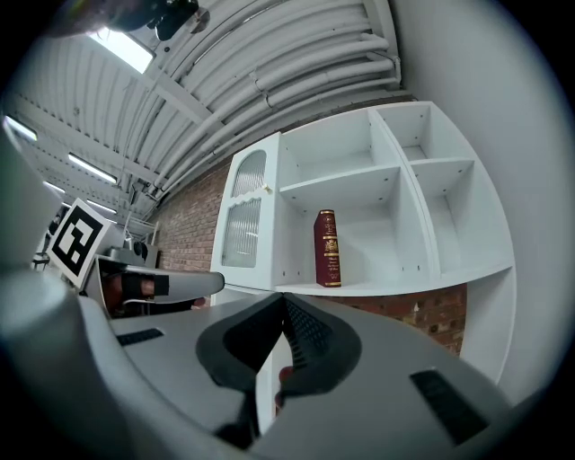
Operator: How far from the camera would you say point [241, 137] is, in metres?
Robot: 1.167
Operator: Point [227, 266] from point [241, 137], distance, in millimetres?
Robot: 1289
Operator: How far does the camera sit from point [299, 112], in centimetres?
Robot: 98.9
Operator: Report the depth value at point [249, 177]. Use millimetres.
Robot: 552
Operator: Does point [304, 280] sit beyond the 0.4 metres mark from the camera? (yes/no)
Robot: Yes
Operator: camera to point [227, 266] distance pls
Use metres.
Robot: 0.455
